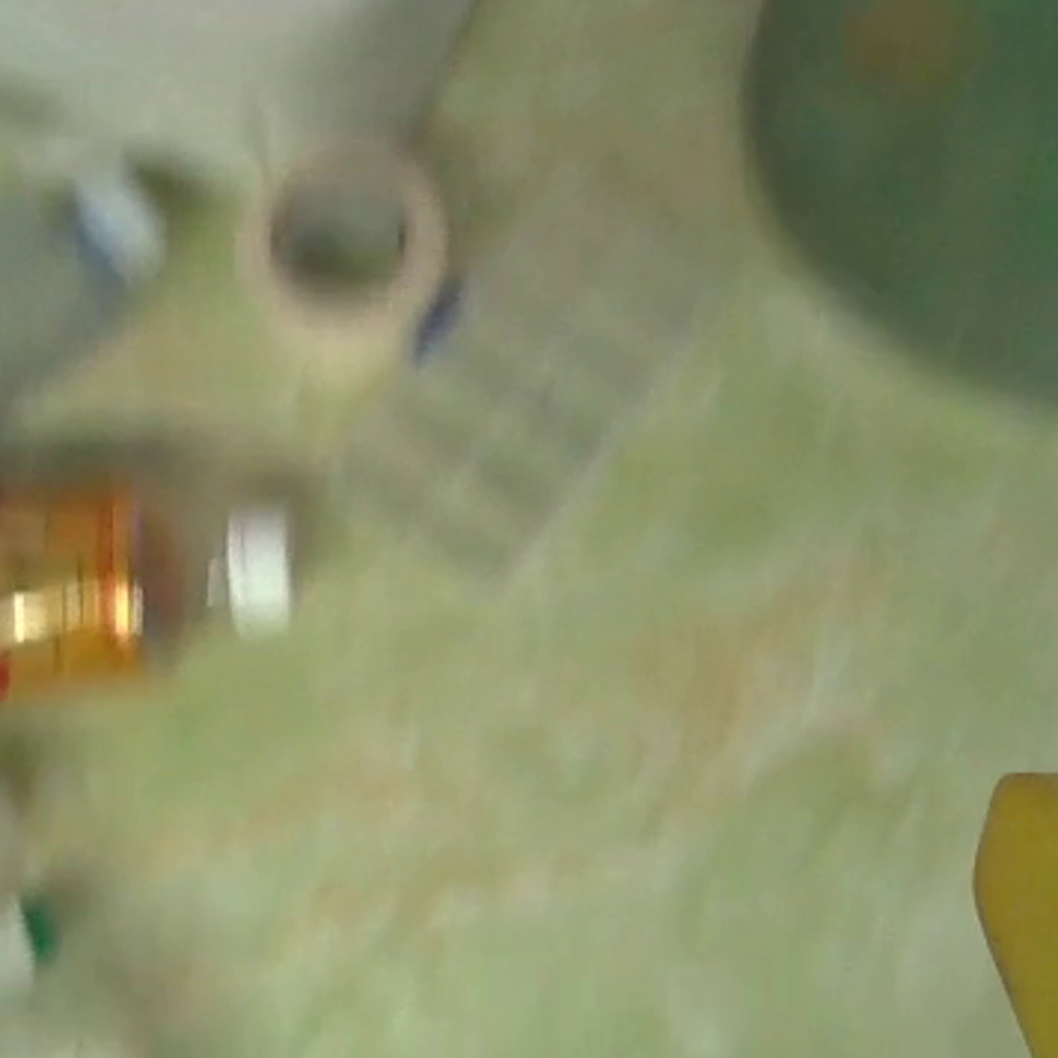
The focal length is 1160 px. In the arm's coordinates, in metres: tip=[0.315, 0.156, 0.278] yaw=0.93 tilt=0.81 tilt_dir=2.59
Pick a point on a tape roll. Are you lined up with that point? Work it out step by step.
Tape roll: pixel (346, 245)
Going straight down, the gripper lands at: (486, 843)
Error right in the image ≈ -0.034 m
Error up in the image ≈ 0.176 m
Image right, in the arm's axes = (cos(yaw), sin(yaw)) = (cos(0.93), sin(0.93)) = (0.598, 0.802)
Image up, in the arm's axes = (-sin(yaw), cos(yaw)) = (-0.802, 0.598)
Move = error right * image right + error up * image up = -0.034 * (0.598, 0.802) + 0.176 * (-0.802, 0.598) = (-0.161, 0.078) m
Goal = tip + move = (0.315, 0.156) + (-0.161, 0.078) = (0.154, 0.234) m
Distance to move = sqrt((-0.161)^2 + 0.078^2) = 0.179 m
Lined up (within 0.02 m)? 0.179 >= 0.02, so no
